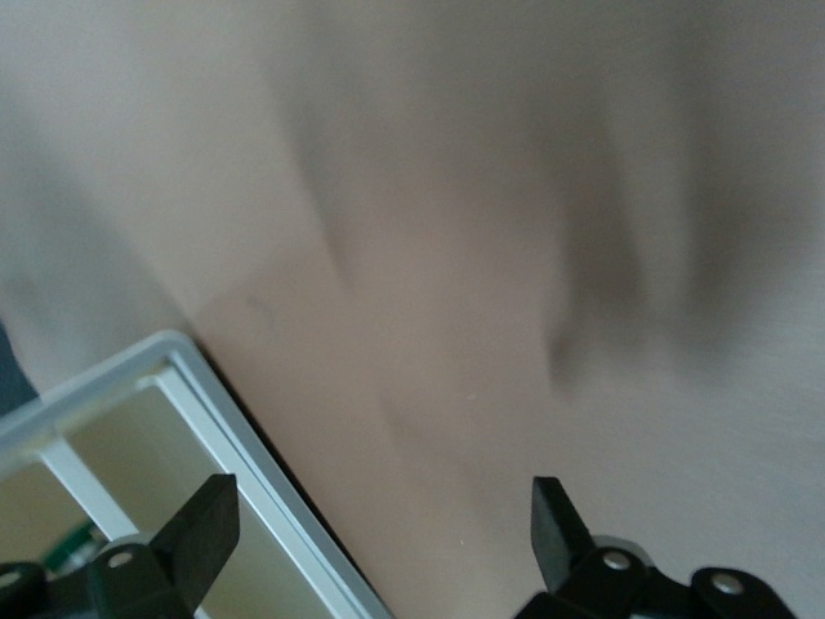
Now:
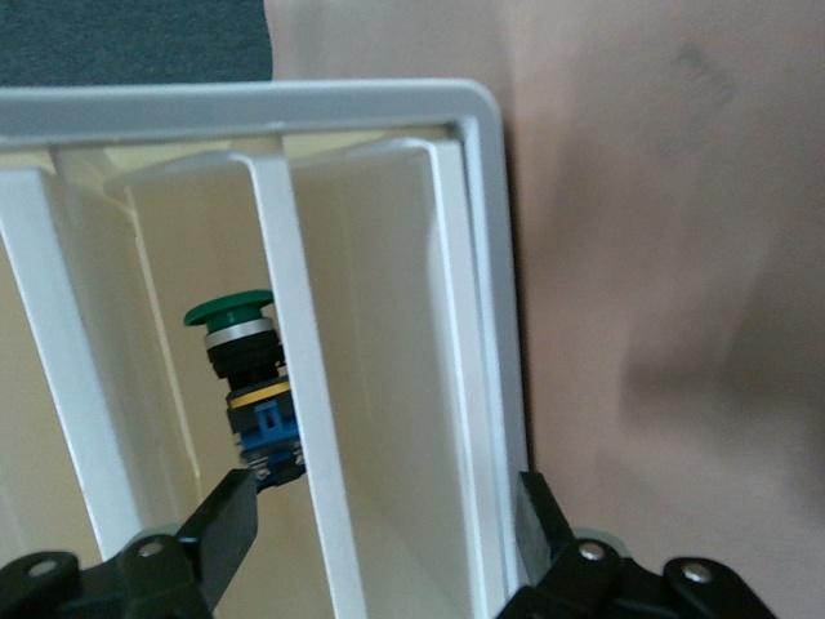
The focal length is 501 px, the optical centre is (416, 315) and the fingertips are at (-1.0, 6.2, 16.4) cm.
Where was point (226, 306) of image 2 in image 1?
[59, 546]
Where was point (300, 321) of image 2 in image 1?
[117, 524]
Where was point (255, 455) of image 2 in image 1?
out of view
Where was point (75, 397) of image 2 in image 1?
out of view
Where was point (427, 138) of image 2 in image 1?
[152, 373]
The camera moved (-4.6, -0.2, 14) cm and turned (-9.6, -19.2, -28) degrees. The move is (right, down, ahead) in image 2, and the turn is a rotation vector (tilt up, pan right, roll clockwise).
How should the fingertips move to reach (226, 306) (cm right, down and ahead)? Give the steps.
In image 1: (59, 546)
Lens distortion: small, but the point shifts too little to triangulate reliably
Depth by eye ≈ 19.1 cm
Right of the camera = (x - centre x) × depth / focal length = (226 - 416) × 19.1 / 501 = -7.2 cm
Down from the camera = (y - centre y) × depth / focal length = (306 - 315) × 19.1 / 501 = -0.3 cm
Offset = (right, down, depth) - fingertips = (-7.2, -0.3, 19.1) - (-1.0, 6.2, 16.4) = (-6.2, -6.5, 2.7) cm
Between the fingers? no
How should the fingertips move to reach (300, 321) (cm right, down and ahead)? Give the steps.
In image 1: (117, 524)
Lens distortion: small, but the point shifts too little to triangulate reliably
Depth by eye ≈ 17.3 cm
Right of the camera = (x - centre x) × depth / focal length = (300 - 416) × 17.3 / 501 = -4.0 cm
Down from the camera = (y - centre y) × depth / focal length = (321 - 315) × 17.3 / 501 = 0.2 cm
Offset = (right, down, depth) - fingertips = (-4.0, 0.2, 17.3) - (-1.0, 6.2, 16.4) = (-3.0, -6.0, 0.9) cm
Between the fingers? no
